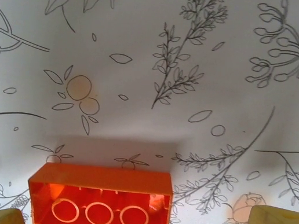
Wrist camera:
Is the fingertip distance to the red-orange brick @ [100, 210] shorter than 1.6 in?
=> Yes
